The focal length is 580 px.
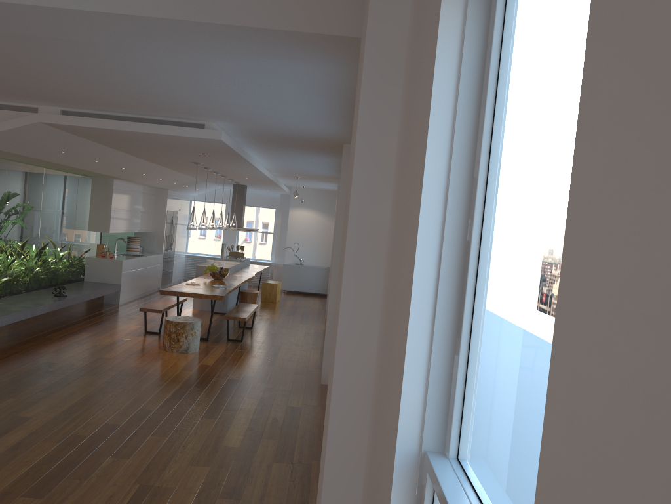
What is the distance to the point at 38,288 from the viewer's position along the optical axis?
8984mm

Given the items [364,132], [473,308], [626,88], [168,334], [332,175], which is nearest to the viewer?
[626,88]

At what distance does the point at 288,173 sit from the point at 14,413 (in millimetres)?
7056

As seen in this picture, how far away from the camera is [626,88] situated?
14.2 inches

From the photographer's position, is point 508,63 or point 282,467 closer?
point 508,63

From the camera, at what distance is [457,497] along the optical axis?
99 centimetres

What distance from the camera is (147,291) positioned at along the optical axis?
12242 mm

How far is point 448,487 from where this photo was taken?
1.02 metres

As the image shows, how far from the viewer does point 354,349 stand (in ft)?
5.92

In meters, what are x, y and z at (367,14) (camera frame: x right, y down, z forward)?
(0.10, -0.73, 1.80)

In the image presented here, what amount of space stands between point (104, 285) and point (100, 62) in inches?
280

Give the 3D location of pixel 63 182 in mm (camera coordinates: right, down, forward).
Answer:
(-4427, -1127, 9472)

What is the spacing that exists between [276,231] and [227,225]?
4307mm

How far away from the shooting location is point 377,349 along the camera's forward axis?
1.76 metres

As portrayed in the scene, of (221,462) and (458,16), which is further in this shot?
(221,462)

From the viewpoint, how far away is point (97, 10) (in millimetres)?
2574

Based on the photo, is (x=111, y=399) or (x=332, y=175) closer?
(x=111, y=399)

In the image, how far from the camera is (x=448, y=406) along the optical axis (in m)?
1.18

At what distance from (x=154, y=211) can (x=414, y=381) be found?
12.6 m

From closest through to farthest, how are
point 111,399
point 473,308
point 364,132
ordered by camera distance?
point 473,308, point 364,132, point 111,399

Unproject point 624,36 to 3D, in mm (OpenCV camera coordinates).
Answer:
(185, -138, 372)

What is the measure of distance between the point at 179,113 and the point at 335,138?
1.59 metres

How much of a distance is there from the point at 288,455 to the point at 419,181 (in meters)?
3.70
